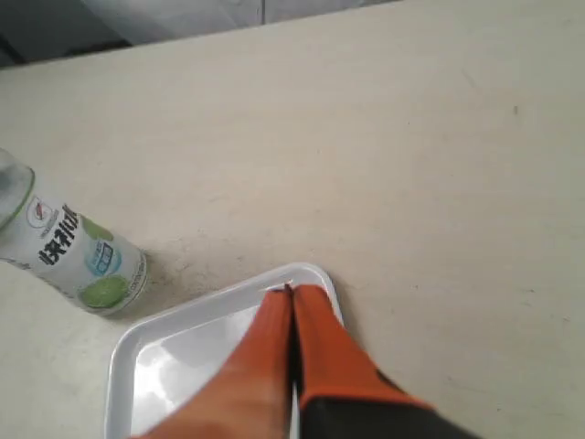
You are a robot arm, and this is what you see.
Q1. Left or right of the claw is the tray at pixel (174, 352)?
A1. left

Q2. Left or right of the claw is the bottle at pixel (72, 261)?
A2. left

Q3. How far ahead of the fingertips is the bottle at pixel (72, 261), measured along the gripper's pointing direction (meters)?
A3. 0.205

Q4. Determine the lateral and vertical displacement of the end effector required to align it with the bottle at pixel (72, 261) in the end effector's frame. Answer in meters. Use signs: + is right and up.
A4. [-0.164, -0.088]

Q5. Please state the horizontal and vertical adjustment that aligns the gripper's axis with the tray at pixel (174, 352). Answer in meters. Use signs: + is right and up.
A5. [-0.092, -0.164]

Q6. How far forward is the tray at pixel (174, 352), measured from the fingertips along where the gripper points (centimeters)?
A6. 19.5

